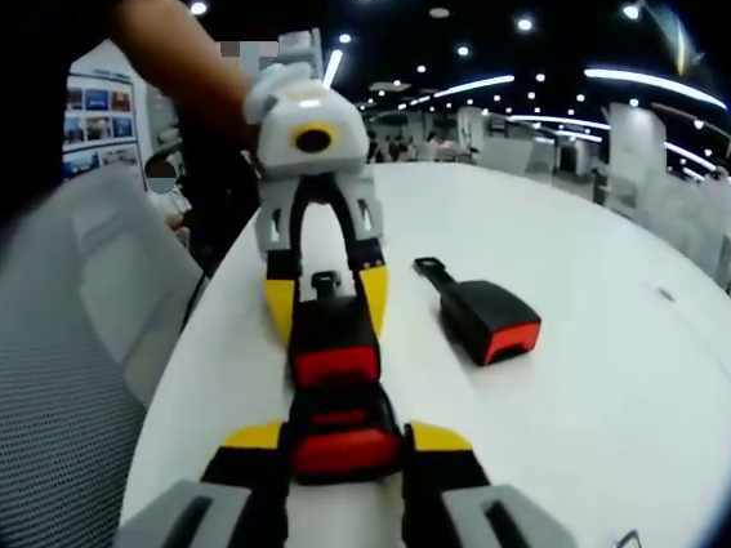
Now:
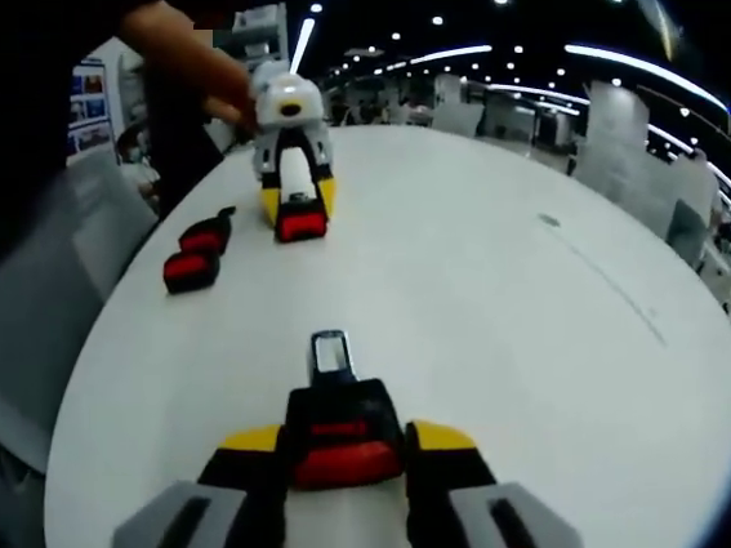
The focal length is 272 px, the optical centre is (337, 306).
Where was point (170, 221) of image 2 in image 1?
[225, 281]
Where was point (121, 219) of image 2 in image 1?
[150, 277]
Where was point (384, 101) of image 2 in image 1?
[409, 137]
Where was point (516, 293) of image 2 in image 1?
[684, 402]
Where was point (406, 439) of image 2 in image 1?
on the gripper
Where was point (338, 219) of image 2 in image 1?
hidden
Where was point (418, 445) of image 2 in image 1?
on the gripper
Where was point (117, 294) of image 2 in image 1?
[161, 438]
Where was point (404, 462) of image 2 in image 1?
on the gripper
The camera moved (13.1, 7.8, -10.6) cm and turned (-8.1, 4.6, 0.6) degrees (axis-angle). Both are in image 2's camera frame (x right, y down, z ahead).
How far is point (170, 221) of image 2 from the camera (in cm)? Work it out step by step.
In image 1: (225, 281)
Lens distortion: too large to triangulate
Depth by eye: about 38.8 cm
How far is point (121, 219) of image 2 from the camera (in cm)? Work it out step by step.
In image 1: (150, 277)
Lens distortion: too large to triangulate
Depth by eye: about 30.5 cm
